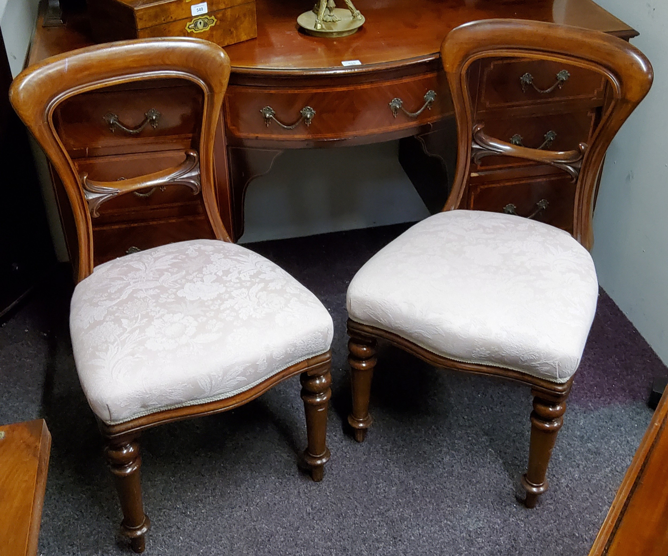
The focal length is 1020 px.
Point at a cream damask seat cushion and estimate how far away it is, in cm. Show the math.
Pixel: (188, 328)
Endpoints: (74, 346), (322, 306)
Apparent size = √((322 − 74)² + (346 − 306)²) = 251 px
Physical size ≈ 45.1 cm
Distance = focal length × physical size ÷ apparent size = 1020 × 45.1 ÷ 251 = 183.3 cm
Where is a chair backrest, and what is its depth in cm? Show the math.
Pixel: (111, 74)
Endpoints: (35, 136), (224, 94)
Apparent size = √((224 − 35)² + (136 − 94)²) = 194 px
Physical size ≈ 36.2 cm
Distance = focal length × physical size ÷ apparent size = 1020 × 36.2 ÷ 194 = 190.3 cm
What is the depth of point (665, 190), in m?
2.30
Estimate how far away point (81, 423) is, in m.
2.20
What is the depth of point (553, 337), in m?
1.82
